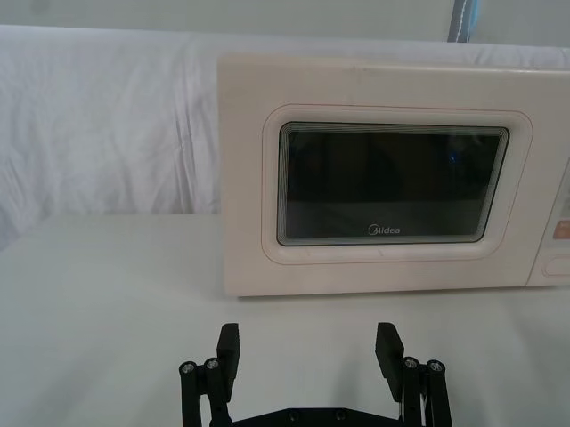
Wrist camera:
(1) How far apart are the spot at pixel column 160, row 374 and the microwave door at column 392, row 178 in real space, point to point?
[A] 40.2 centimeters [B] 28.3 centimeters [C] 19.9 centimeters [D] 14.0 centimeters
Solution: B
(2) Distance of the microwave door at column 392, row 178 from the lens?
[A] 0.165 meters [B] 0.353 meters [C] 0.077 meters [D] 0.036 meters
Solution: B
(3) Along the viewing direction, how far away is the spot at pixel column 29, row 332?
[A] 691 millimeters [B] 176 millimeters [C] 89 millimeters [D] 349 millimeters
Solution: D
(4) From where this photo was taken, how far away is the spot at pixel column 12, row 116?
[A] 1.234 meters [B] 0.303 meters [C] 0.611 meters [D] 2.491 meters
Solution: C
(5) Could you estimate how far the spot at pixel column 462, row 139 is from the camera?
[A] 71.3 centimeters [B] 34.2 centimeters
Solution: B
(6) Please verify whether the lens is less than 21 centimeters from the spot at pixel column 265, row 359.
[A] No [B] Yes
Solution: A
